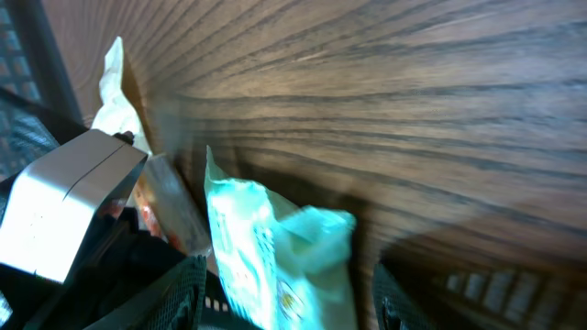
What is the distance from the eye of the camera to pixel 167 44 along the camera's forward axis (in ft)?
0.54

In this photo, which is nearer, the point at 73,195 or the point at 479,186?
the point at 479,186

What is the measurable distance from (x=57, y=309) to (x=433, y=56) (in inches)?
6.05

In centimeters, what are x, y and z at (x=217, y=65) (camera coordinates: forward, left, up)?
(13.3, 3.3, 4.4)

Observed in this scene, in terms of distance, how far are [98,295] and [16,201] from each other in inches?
2.03

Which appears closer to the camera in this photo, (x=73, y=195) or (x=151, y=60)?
(x=73, y=195)

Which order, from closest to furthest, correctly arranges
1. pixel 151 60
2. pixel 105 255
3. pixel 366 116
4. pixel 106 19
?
pixel 366 116, pixel 105 255, pixel 151 60, pixel 106 19

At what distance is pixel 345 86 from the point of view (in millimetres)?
85

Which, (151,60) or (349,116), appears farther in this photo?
(151,60)

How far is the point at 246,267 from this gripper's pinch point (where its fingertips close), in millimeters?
27

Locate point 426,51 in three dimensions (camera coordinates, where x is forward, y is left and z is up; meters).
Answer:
(0.067, -0.031, 0.025)

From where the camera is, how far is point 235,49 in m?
0.12

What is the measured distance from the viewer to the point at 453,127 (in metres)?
0.07

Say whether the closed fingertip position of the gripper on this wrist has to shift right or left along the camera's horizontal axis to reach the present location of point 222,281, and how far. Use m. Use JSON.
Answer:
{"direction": "left", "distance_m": 0.032}

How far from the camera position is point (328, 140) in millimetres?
97

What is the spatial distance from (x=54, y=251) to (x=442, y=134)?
129mm

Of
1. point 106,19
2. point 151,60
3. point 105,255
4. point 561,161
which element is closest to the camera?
point 561,161

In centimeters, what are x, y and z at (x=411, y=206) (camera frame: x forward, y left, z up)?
(8.1, -3.3, -1.2)

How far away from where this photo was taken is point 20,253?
0.10 meters

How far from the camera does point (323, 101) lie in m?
0.09

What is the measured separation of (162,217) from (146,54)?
4.22 inches

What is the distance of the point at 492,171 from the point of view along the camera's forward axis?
6.4 centimetres

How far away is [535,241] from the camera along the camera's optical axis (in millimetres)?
62

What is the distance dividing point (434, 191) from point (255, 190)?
2.30 inches

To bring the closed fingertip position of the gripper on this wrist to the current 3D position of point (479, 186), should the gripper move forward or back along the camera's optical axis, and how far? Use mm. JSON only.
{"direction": "back", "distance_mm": 28}

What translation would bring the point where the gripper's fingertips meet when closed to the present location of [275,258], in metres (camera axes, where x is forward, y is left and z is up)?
(0.003, 0.005, 0.004)

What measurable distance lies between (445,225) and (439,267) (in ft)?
0.04
